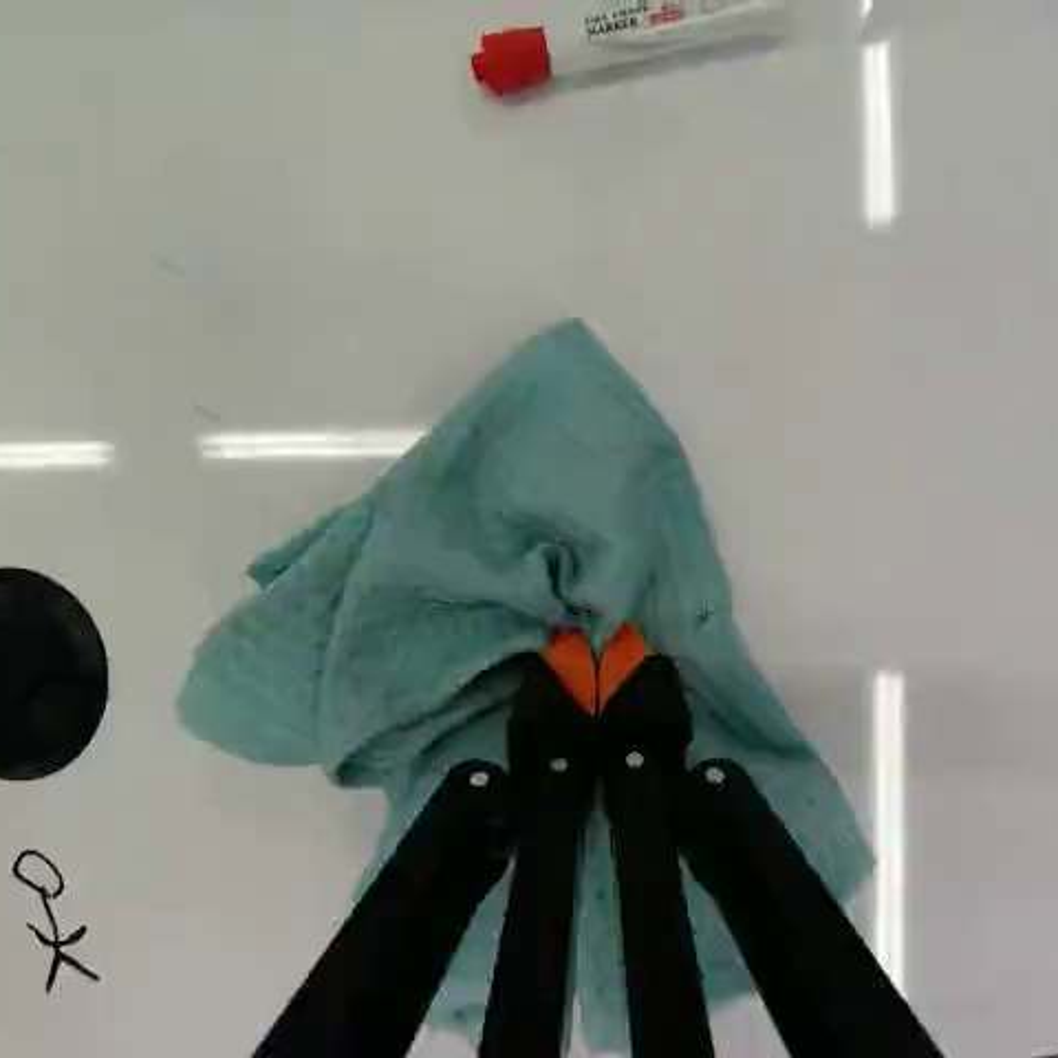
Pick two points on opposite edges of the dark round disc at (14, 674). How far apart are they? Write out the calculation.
Actual size ≈ 9.1 cm
Endpoints: (14, 567), (14, 779)
Size in the image = 779 - 567 = 212 px
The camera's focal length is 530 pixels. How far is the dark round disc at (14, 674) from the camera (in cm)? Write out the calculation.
Depth = focal length × actual size / size in the image = 530 × 9.1 / 212 = 22.8 cm
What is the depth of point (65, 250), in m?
0.214
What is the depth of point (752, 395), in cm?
21.1
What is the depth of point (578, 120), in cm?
21.0
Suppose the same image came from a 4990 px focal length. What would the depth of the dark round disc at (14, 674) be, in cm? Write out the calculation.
Depth = focal length × actual size / size in the image = 4990 × 9.1 / 212 = 214.2 cm
